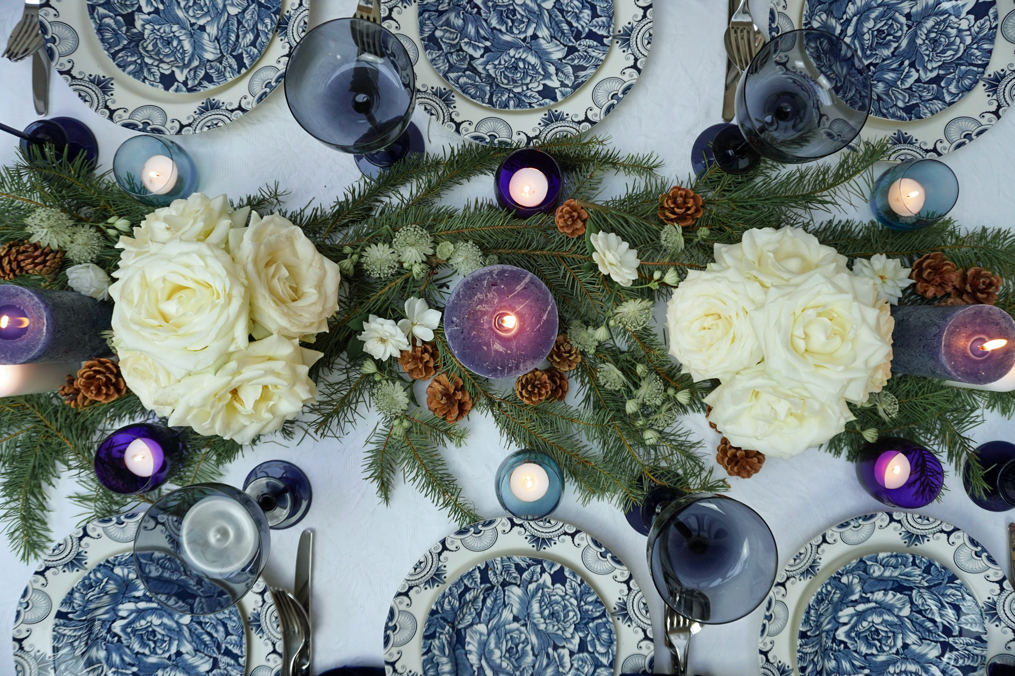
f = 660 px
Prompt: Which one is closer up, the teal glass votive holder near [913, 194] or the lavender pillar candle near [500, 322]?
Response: The lavender pillar candle is closer.

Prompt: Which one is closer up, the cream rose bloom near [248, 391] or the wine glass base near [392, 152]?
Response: The cream rose bloom is closer.

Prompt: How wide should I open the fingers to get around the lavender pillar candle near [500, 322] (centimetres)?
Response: Around 7.6 centimetres, I'd say.

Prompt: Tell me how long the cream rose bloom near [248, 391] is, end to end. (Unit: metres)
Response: Best guess, 0.109 metres.

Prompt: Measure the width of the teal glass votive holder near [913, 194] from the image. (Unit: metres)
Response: 0.057 metres, roughly.

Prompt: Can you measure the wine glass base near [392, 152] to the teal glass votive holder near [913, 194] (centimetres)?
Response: About 43.3 centimetres apart.

